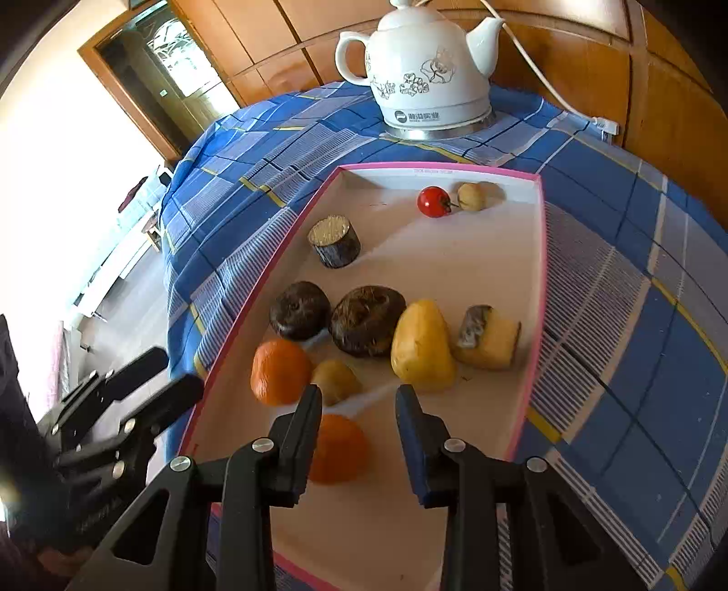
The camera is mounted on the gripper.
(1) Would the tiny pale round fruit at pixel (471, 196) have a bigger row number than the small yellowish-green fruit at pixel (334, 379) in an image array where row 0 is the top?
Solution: no
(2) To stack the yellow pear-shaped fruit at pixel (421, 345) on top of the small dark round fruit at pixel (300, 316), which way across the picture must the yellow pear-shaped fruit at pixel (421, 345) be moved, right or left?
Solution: left
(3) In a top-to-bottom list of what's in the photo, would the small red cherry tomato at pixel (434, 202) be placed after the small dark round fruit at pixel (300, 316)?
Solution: no
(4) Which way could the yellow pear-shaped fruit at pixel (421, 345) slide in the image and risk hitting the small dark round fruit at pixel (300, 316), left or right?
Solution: left
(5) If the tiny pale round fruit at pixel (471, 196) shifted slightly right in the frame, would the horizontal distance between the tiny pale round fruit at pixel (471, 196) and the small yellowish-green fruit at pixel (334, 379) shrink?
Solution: no
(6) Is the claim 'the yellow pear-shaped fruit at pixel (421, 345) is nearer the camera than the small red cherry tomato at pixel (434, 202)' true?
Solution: yes
